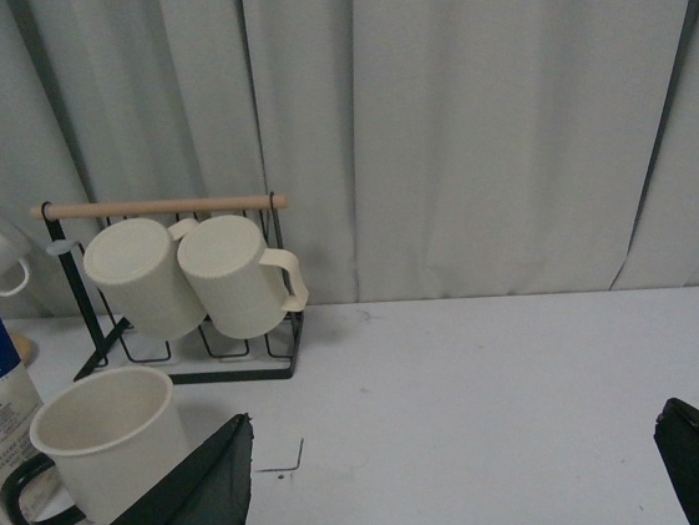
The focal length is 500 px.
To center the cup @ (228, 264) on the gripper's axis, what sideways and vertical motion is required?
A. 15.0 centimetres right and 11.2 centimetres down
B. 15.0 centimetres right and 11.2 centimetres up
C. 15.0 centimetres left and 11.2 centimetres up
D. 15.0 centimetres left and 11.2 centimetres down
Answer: D
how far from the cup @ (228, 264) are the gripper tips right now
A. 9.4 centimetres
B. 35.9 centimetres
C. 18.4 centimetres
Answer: B
